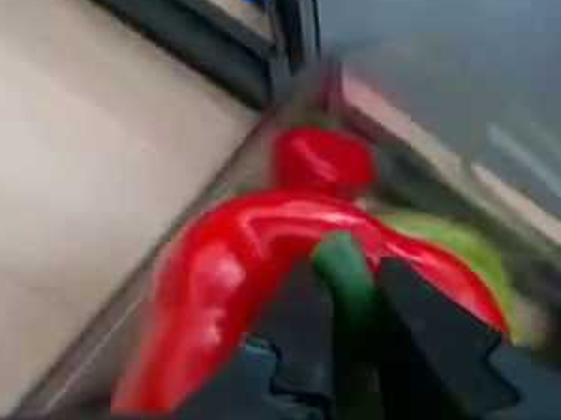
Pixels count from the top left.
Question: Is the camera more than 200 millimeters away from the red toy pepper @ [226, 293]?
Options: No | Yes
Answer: No

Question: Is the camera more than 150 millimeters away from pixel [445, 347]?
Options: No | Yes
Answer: No

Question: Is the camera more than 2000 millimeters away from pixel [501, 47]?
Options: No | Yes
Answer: No

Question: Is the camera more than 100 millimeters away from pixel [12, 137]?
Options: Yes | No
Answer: Yes

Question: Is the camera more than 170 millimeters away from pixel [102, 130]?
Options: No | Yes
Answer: Yes

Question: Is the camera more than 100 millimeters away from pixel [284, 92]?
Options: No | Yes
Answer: Yes

